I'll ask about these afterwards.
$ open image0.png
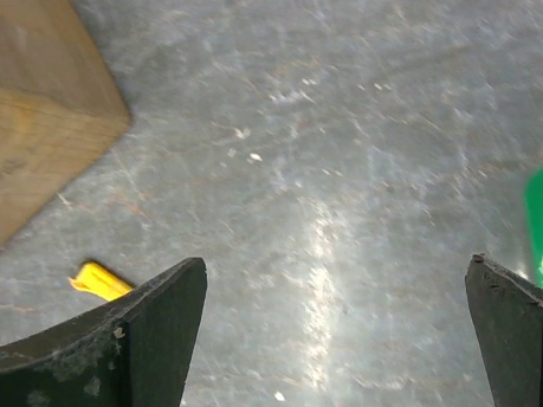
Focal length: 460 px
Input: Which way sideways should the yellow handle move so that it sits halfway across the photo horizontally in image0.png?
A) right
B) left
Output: A
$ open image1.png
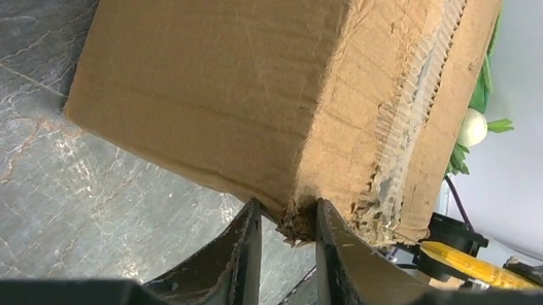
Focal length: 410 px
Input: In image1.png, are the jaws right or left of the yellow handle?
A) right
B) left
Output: B
